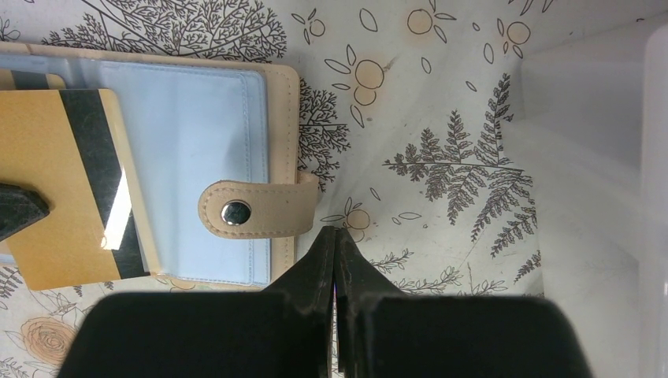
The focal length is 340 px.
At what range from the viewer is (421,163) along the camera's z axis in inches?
5.39

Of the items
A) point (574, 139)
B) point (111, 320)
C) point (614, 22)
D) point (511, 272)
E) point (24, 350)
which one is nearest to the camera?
point (111, 320)

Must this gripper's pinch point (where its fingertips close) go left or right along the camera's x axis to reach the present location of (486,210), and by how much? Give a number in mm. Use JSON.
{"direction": "right", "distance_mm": 64}

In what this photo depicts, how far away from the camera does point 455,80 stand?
0.405 ft

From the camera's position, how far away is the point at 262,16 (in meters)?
0.119

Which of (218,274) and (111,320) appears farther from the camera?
(218,274)

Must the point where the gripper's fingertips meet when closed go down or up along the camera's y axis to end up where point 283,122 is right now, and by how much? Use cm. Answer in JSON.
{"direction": "up", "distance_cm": 4.5}

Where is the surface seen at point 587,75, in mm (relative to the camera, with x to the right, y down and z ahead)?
(62, -29, 83)

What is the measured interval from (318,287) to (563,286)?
0.356 ft

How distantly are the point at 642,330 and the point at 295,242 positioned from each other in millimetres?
116

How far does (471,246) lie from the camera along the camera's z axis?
150 millimetres

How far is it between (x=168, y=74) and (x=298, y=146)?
2.10 inches

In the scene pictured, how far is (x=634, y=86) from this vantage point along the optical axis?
6.7 centimetres

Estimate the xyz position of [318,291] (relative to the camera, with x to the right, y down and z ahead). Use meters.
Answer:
(-0.004, 0.023, 0.078)

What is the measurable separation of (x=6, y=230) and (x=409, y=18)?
0.559 ft

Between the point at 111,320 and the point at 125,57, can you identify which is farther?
the point at 125,57

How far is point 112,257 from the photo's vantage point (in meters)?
0.147

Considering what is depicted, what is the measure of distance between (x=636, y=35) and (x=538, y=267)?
9.7 centimetres

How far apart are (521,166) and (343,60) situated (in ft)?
0.259

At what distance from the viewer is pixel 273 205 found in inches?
4.58

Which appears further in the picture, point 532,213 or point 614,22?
point 532,213

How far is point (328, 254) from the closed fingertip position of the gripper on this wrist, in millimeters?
42

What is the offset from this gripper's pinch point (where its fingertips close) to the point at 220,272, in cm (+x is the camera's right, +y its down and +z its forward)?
(-5.2, 1.8, 0.5)

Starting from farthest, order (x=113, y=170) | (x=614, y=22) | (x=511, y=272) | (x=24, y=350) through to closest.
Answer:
(x=24, y=350)
(x=511, y=272)
(x=113, y=170)
(x=614, y=22)

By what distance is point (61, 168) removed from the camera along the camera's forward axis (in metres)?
0.130

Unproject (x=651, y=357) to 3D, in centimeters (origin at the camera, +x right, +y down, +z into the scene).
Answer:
(6.6, 3.5, 7.1)

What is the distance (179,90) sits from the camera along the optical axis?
0.403 feet
